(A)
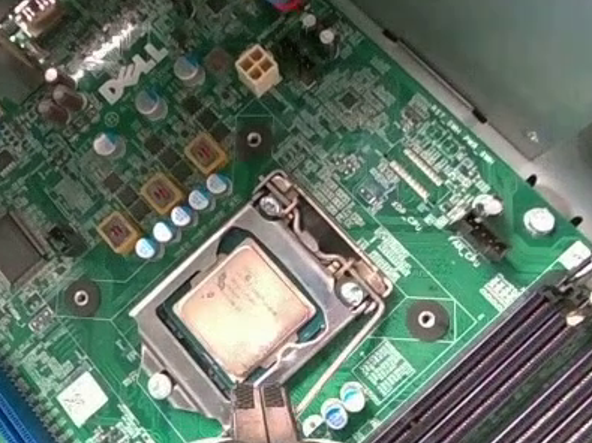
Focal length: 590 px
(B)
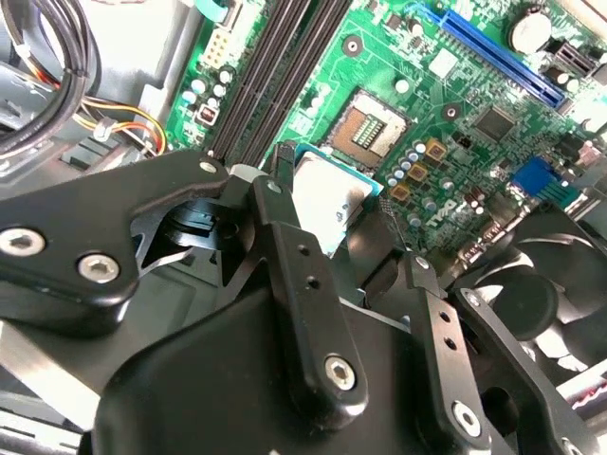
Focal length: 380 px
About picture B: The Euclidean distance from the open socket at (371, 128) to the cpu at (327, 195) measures 4 in.
